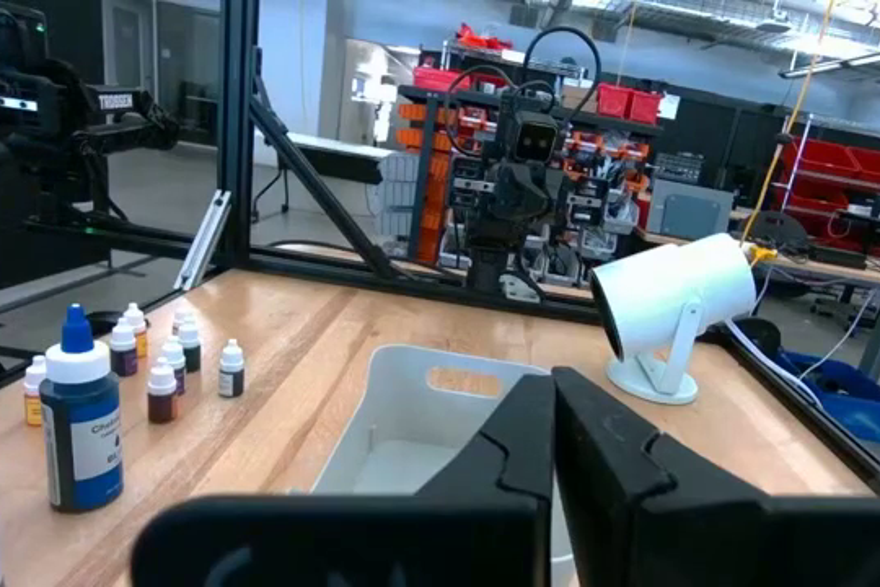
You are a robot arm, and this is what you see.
Question: Give me the range from the camera to the bottle at pixel <82, 385>.
Options: 11.1 in | 6.1 in
Answer: 11.1 in

Question: Work out how far left or right the bottle at pixel <82, 385> is from the claw.
Options: right by 9.3 in | left by 9.3 in
Answer: left by 9.3 in

Question: From the hand camera, give the bottle at pixel <82, 385>'s vertical offset from the gripper centerline.
Options: down by 3.5 in | up by 3.5 in
Answer: down by 3.5 in

